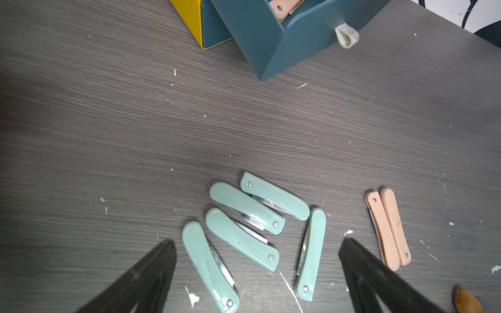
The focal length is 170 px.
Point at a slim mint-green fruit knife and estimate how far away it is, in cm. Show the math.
Position in the image: (248, 241)
Edges: (206, 215), (278, 261)
Apparent size = √((278 − 206)² + (261 − 215)²) = 85 px
Real size ≈ 9.7 cm
Depth = focal length × real size / apparent size = 170 × 9.7 / 85 = 19.4 cm
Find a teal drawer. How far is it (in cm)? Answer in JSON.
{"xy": [275, 44], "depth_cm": 12.7}
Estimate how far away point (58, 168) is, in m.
0.172
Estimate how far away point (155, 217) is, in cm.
18.5
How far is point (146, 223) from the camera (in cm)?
18.2
